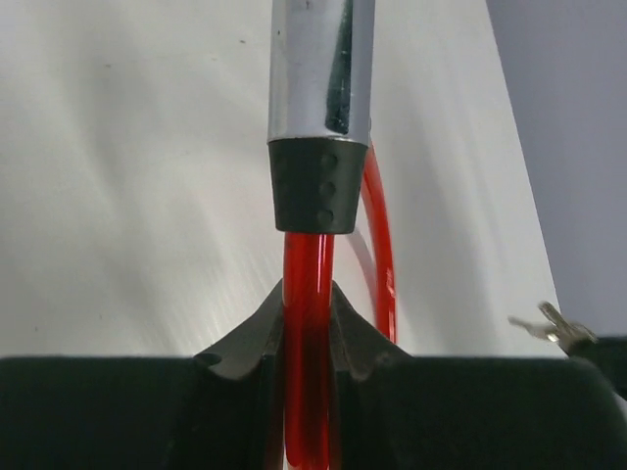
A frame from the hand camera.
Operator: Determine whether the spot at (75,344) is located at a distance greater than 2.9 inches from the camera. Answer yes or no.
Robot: yes
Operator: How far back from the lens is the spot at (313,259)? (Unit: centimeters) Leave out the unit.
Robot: 8.6
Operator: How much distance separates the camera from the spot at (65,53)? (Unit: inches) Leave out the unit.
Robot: 6.3
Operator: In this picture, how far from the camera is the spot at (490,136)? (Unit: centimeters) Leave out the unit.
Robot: 39.8
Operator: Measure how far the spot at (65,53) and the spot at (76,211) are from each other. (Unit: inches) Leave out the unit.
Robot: 2.7
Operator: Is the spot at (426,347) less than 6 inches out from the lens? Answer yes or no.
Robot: no
